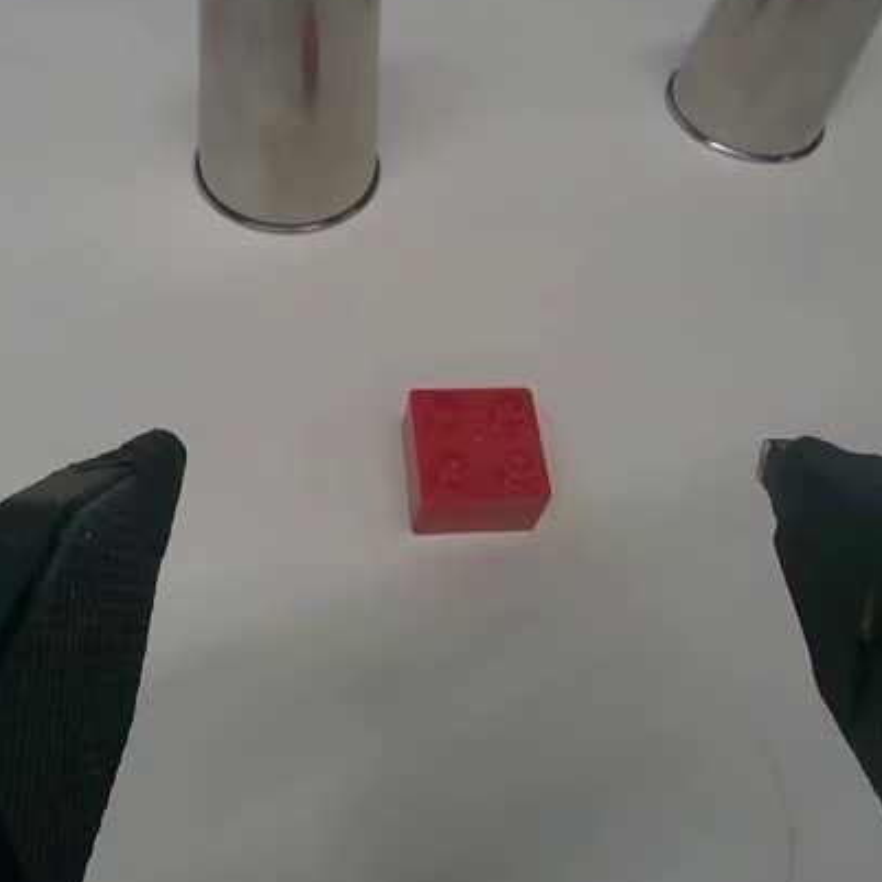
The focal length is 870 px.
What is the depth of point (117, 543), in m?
0.080
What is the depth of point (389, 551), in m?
0.205
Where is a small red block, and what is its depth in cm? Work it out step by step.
Pixel: (477, 457)
Edges: (474, 388), (479, 533)
Size in the image = sqrt((479 - 474)**2 + (533 - 388)**2) = 145 px
Real size ~ 3.5 cm
Depth = focal length * real size / size in the image = 870 * 3.5 / 145 = 21.0 cm
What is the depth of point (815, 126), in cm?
29.7
